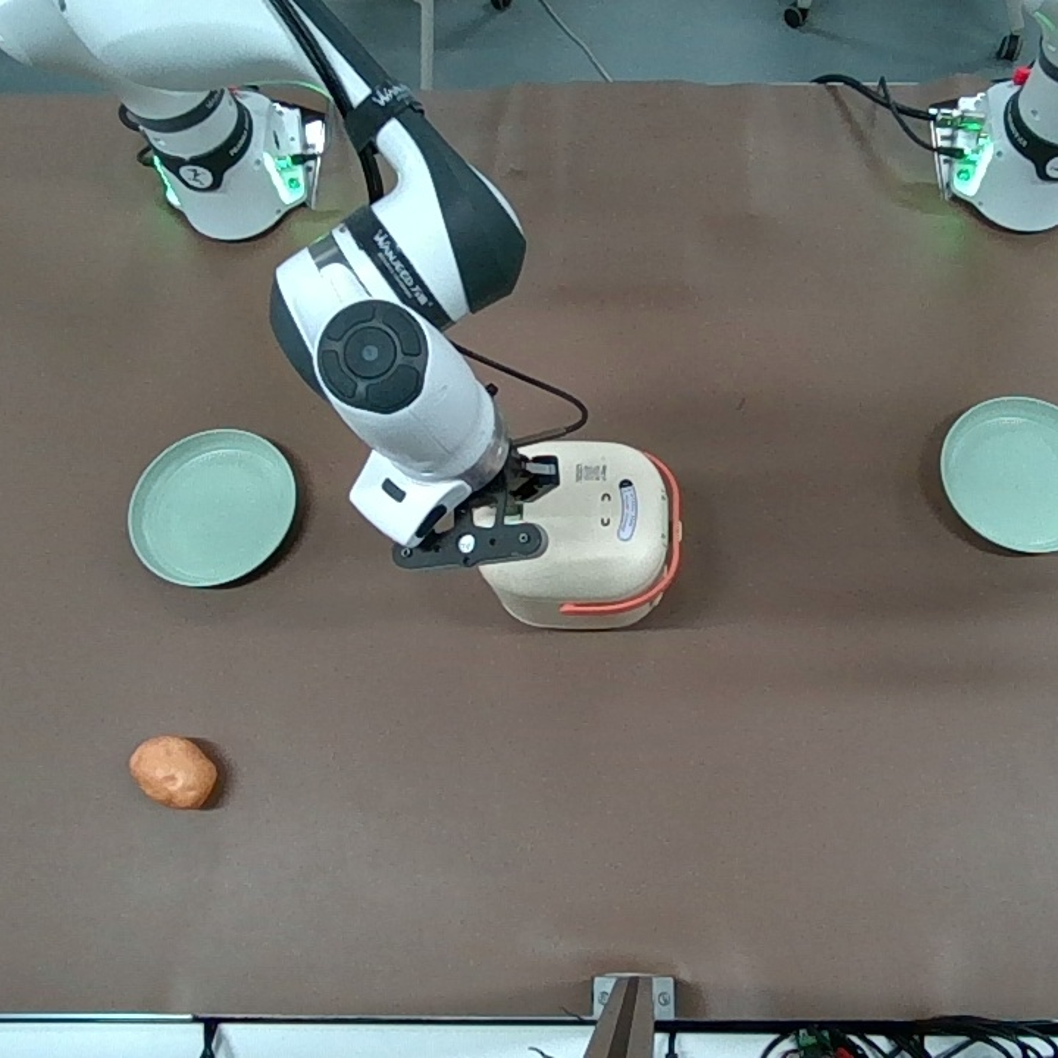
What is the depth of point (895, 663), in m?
1.078
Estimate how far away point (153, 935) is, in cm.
99.2
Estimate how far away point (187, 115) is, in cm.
111.0
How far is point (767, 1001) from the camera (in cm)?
95.9
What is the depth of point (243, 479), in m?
1.167
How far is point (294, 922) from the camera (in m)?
0.996
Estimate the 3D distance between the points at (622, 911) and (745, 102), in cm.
106.8
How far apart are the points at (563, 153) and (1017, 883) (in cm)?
105.5
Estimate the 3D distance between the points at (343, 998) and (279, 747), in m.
0.266
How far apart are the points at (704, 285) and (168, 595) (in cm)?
75.2
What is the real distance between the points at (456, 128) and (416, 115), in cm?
79.1
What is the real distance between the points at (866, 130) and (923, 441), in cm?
48.2
